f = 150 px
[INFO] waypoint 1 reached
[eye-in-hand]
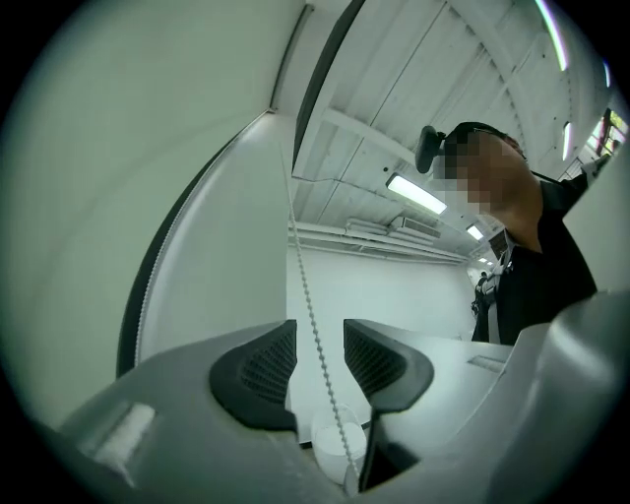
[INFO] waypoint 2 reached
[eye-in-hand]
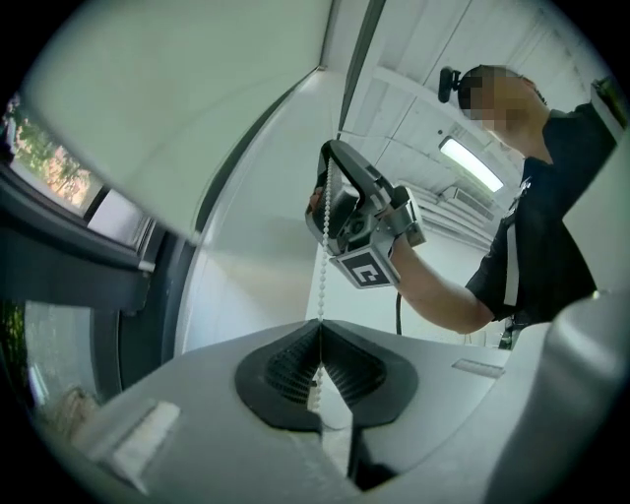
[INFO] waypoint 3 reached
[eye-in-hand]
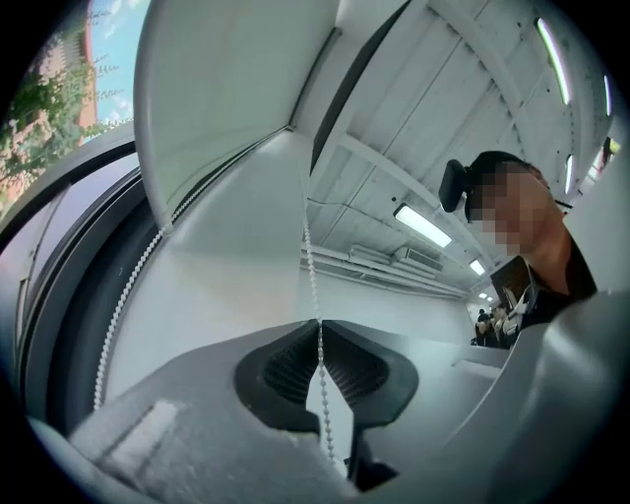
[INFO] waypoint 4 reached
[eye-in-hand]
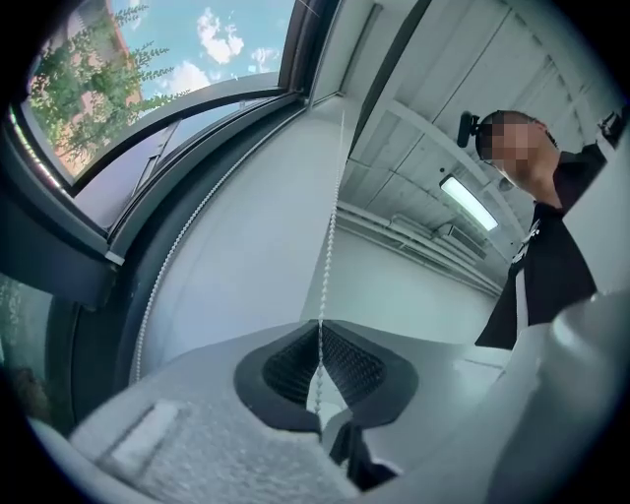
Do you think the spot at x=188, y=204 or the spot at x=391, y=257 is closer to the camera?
Should be the spot at x=188, y=204.
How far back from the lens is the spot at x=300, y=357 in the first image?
The depth is 53.8 inches.
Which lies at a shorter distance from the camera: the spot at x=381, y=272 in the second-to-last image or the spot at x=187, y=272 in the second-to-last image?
The spot at x=187, y=272 in the second-to-last image is closest.
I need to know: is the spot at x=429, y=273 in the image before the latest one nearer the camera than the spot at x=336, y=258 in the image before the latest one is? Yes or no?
no
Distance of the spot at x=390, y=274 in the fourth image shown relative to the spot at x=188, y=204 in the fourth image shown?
They're about 89.6 inches apart.
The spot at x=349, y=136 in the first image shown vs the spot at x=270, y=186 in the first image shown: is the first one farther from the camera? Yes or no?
yes
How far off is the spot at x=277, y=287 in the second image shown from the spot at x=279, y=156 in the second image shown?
The distance is about 12.4 inches.
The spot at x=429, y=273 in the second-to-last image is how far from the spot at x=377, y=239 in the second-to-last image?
Close to 54.6 inches.
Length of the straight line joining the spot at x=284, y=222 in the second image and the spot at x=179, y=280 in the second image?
Straight line: 8.6 inches.
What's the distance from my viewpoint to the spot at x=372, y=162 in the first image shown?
That's 54.9 inches.
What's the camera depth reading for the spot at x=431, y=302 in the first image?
94.6 inches from the camera.
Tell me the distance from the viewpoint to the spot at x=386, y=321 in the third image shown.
Maybe 80.5 inches.
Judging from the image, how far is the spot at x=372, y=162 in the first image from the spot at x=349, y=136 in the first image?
I get 15.5 inches.
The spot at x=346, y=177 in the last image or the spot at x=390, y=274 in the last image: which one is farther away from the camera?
The spot at x=390, y=274 in the last image.
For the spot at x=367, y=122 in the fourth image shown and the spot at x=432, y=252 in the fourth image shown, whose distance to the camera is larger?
The spot at x=432, y=252 in the fourth image shown is the more distant one.
